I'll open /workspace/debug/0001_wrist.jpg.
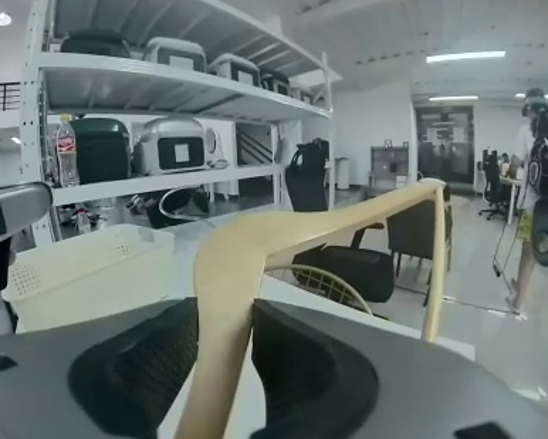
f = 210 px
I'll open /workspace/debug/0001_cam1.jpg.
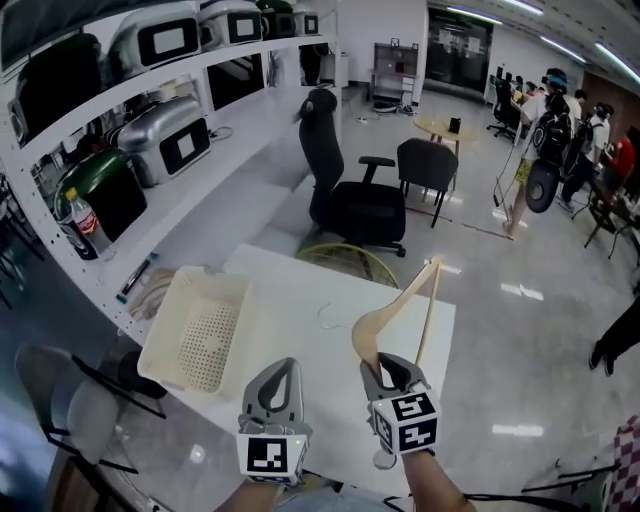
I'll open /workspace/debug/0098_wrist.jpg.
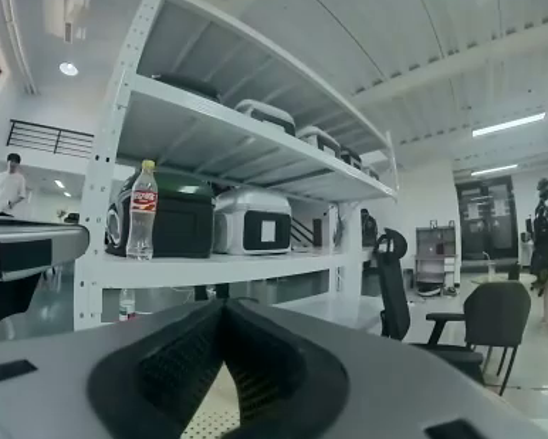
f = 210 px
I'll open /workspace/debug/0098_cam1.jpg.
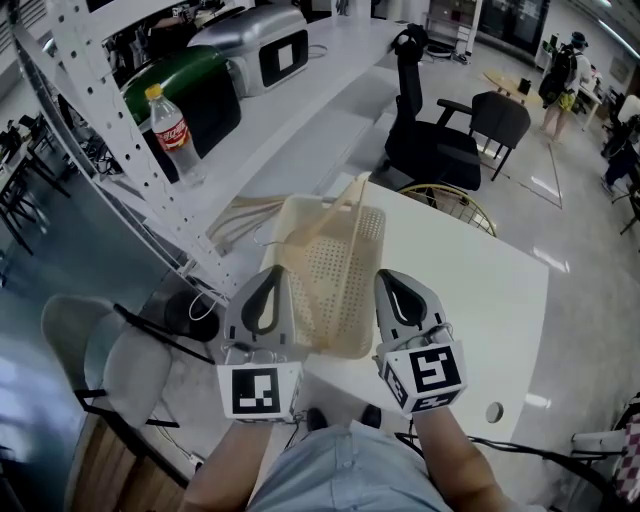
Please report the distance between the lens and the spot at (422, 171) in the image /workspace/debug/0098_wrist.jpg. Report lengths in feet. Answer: ~14.7ft.
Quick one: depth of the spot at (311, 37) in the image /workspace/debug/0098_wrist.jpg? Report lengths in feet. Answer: ~5.3ft.
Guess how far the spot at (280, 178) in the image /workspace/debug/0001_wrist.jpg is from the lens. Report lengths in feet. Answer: ~7.3ft.
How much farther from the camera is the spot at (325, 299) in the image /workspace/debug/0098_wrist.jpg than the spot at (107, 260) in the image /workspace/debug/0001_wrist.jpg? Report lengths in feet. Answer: 4.1ft.
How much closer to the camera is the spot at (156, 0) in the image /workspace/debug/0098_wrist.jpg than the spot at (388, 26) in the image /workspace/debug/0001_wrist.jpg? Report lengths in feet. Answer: 6.0ft.
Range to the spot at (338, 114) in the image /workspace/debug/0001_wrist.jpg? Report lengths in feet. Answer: ~16.2ft.
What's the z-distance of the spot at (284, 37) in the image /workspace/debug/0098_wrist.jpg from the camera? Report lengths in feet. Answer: ~5.3ft.
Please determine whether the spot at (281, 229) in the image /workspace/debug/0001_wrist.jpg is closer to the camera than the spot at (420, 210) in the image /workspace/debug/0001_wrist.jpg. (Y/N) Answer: Y.
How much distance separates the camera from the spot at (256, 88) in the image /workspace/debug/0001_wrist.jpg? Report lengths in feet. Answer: ~3.2ft.
